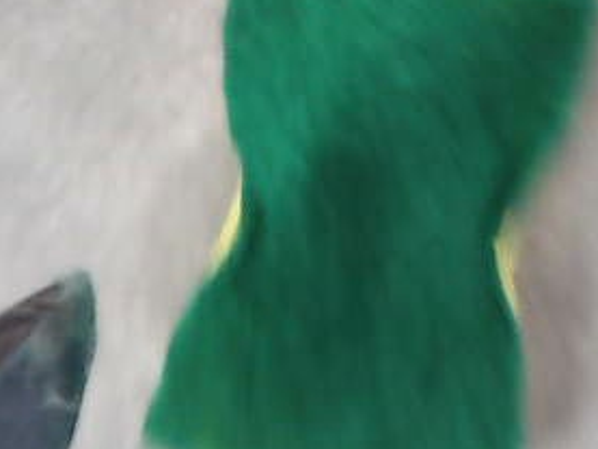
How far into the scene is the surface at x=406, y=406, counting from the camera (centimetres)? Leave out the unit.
17.5

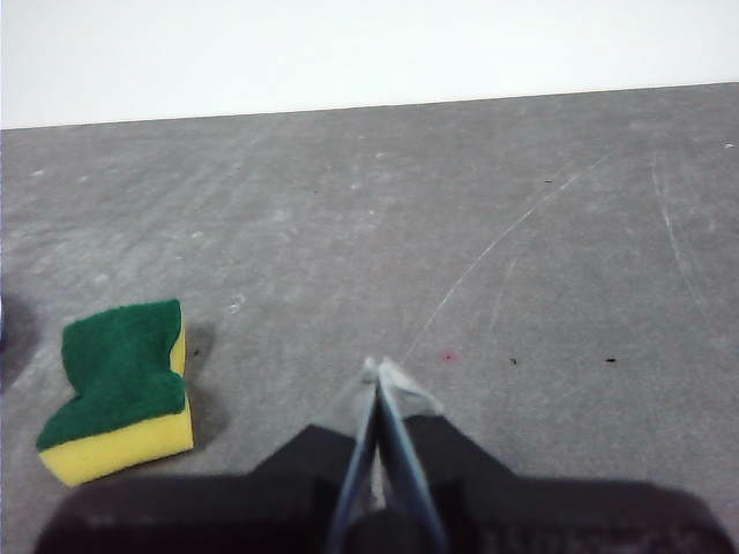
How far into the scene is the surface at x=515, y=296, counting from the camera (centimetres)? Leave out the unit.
35.3

